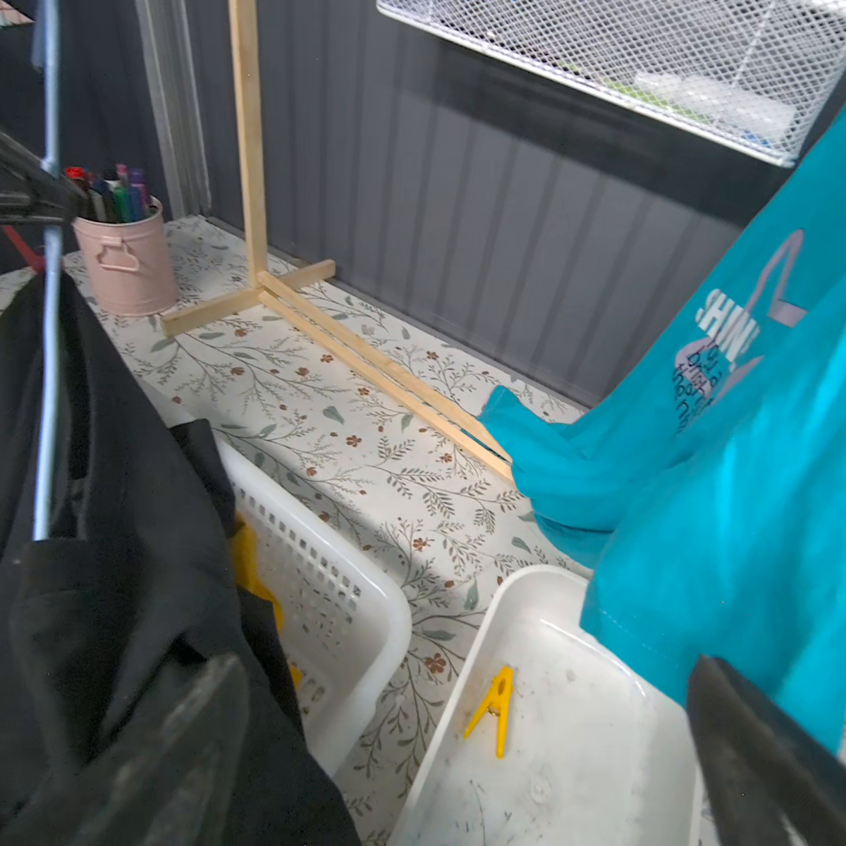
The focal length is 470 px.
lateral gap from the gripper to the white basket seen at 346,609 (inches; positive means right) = -4
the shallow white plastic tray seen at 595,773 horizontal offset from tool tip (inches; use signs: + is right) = 4
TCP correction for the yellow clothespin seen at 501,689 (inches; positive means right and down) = (1, 10)
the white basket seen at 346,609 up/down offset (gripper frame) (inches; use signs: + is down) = 7
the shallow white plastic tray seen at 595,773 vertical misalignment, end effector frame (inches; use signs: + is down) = 12
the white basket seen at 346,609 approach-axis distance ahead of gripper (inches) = 7
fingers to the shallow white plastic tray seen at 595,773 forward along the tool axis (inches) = 6
